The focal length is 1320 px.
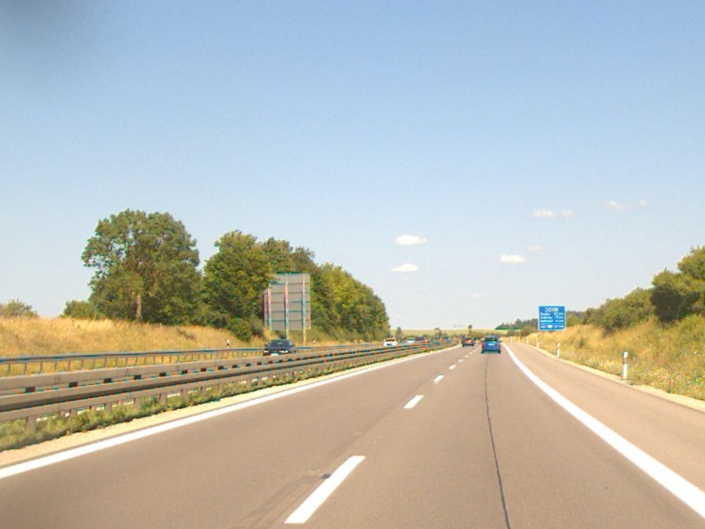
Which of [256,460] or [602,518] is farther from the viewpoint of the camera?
[256,460]

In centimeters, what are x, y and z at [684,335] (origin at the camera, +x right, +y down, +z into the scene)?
(1513, 305, 5912)

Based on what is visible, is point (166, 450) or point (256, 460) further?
point (166, 450)

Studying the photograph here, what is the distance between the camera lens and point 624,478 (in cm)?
1439

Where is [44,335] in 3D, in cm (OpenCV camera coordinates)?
(-1702, 384, 7575)

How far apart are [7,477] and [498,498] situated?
17.8 feet

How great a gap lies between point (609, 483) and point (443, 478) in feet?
5.96

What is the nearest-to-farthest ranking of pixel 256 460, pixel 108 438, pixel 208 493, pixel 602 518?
1. pixel 602 518
2. pixel 208 493
3. pixel 256 460
4. pixel 108 438

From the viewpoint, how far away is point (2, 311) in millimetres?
80155

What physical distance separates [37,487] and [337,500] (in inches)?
125

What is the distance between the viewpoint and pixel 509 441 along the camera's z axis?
1937 centimetres

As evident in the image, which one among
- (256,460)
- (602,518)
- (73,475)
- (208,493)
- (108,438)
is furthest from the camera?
(108,438)

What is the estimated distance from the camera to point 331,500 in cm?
1239

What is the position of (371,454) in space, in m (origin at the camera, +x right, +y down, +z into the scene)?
(0.25, 2.37, 17.38)

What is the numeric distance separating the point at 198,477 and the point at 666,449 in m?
7.10

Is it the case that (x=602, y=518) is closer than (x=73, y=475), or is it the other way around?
(x=602, y=518)

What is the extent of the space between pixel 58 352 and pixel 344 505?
63477 mm

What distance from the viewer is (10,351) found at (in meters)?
66.9

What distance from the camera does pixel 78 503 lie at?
483 inches

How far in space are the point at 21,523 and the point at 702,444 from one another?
11.3m

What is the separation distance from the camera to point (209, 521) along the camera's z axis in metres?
11.1

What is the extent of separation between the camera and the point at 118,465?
15.8 m

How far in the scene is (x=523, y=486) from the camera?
13540 mm
